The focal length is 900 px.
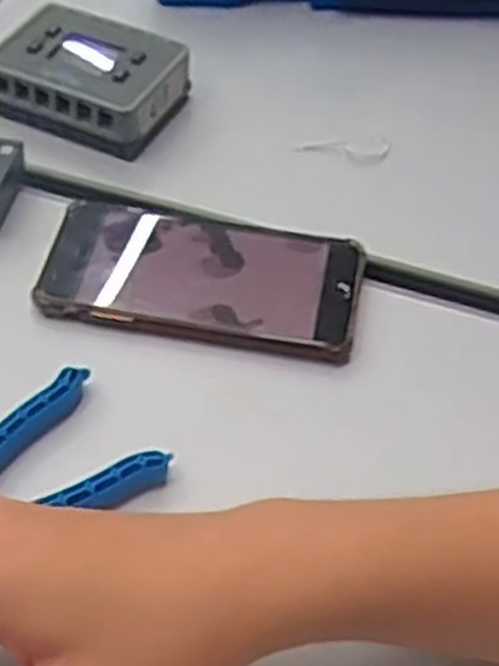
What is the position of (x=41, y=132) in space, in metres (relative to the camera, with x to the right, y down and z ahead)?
(-0.124, -0.117, 0.553)

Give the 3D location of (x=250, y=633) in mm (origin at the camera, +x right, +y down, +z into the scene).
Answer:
(1, 92, 269)

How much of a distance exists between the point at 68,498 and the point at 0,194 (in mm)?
204

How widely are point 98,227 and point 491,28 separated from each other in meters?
0.328

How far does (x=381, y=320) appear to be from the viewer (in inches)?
18.41

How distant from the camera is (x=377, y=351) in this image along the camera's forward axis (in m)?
0.460

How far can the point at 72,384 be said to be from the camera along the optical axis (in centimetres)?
41.0

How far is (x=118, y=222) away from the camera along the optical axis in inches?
19.12

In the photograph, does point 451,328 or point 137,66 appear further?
point 137,66

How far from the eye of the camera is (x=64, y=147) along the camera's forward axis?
21.53 inches

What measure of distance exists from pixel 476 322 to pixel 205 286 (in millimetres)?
137

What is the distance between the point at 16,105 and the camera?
546mm

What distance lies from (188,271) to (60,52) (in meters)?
0.171

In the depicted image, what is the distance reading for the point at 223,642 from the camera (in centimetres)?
26.5

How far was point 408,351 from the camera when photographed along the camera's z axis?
0.467m

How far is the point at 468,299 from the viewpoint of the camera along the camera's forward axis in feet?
1.571

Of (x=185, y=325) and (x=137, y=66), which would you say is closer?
(x=185, y=325)

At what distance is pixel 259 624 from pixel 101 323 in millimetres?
213

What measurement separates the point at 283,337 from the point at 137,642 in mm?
215

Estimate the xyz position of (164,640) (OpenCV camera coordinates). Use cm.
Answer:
(-2.5, 9.2, 25.9)
